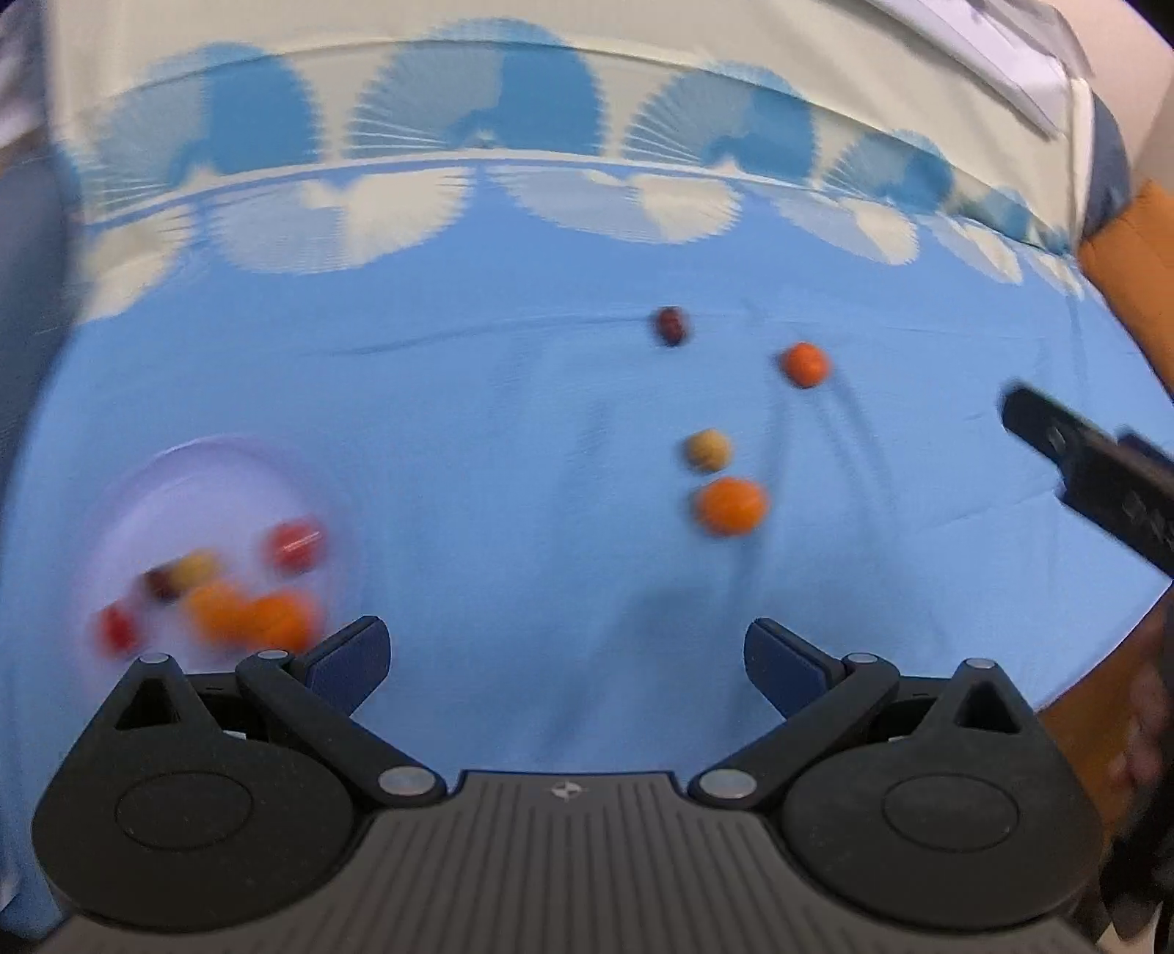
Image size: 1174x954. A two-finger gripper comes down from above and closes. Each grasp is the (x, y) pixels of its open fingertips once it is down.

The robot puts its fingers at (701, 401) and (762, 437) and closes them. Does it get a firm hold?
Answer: No

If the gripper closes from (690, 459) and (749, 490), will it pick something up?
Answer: No

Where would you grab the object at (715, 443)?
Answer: [[674, 434], [740, 472]]

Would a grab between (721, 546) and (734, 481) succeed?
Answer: Yes

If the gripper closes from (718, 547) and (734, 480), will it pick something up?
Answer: Yes

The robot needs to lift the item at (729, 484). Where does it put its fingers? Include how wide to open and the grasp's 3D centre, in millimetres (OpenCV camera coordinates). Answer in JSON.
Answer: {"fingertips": [[682, 523], [770, 498]], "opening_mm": 66, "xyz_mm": [96, 12, 325]}

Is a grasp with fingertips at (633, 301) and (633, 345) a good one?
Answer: No

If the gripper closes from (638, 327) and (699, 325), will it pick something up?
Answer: Yes

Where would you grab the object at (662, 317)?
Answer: [[646, 329], [693, 325]]

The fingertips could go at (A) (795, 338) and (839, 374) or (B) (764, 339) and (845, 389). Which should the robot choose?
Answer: B

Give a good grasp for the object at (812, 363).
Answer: [[762, 338], [845, 395]]

